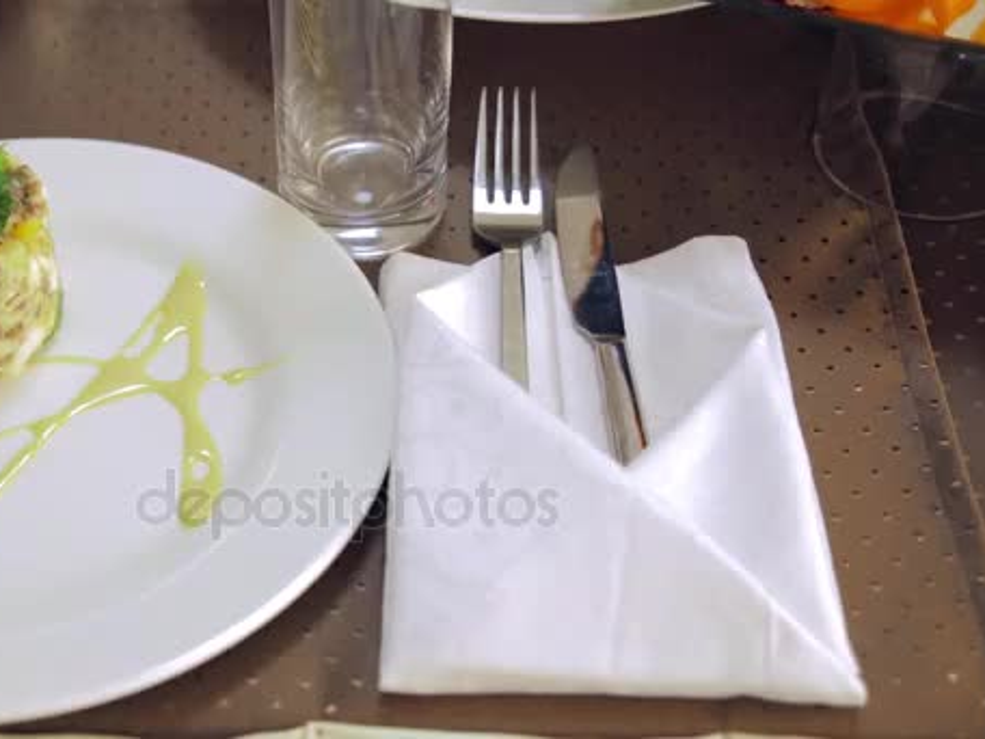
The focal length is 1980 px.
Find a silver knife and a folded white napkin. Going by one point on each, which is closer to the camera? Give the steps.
Silver knife: pixel (597, 294), depth ≈ 74.6 cm
Folded white napkin: pixel (588, 519), depth ≈ 65.5 cm
Compare the depths: 65.5 < 74.6
Closer to the camera: folded white napkin
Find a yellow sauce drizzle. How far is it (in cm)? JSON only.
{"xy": [96, 394], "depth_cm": 74.5}
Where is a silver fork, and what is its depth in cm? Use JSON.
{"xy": [508, 217], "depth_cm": 78.6}
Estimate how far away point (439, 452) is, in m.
0.687
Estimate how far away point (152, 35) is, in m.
0.913
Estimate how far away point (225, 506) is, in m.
0.696
